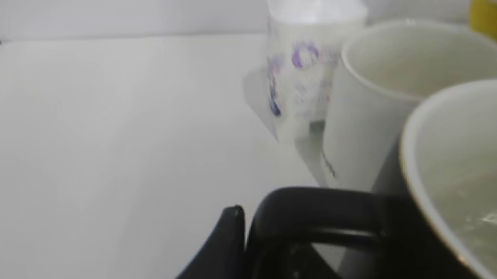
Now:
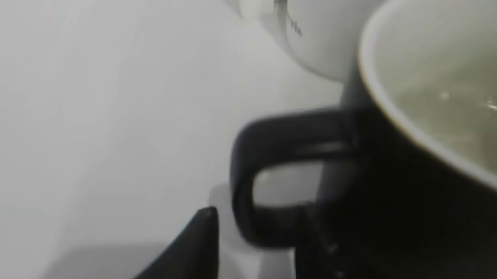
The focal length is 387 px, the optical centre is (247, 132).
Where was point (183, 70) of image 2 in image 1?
[223, 195]
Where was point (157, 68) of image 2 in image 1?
[199, 191]
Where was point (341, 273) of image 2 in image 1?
on the gripper
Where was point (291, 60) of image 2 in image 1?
hidden
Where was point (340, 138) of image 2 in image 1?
moved
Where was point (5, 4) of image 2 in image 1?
[64, 110]
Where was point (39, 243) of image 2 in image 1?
out of view
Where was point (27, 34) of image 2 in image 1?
[83, 144]
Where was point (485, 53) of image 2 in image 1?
out of view
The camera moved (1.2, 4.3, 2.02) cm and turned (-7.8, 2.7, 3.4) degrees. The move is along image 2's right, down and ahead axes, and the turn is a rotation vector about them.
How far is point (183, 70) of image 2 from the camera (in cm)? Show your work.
In image 1: (223, 195)
Lens distortion: small
Corrected for the turn = (223, 195) rotated by (7.8, -2.7, -3.4) degrees = (207, 144)
Parallax in y = 144 - 70 = 74 px
Pixels from centre = 144 - 132 = 12 px
Depth = (focal length * move down - pixels from centre * move ahead) / parallax = (387 * 4.3 - 12 * 2.02) / 74 = (1664.1 - 24.24) / 74 = 1639.86 / 74 = 22.2 cm
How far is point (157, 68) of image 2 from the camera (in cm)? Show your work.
In image 1: (199, 191)
Lens distortion: small
Corrected for the turn = (199, 191) rotated by (7.8, -2.7, -3.4) degrees = (183, 141)
Parallax in y = 141 - 68 = 73 px
Pixels from centre = 141 - 132 = 9 px
Depth = (focal length * move down - pixels from centre * move ahead) / parallax = (387 * 4.3 - 9 * 2.02) / 73 = (1664.1 - 18.18) / 73 = 1645.92 / 73 = 22.5 cm
